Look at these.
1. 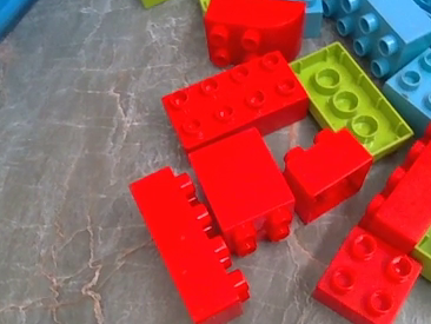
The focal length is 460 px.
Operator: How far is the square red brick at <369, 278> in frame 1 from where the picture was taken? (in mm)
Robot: 183 mm.
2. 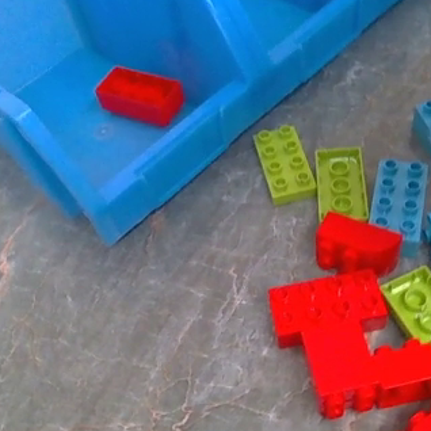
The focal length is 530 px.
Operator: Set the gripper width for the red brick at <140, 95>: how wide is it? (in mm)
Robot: 39 mm.
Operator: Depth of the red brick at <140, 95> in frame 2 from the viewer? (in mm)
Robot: 415 mm.
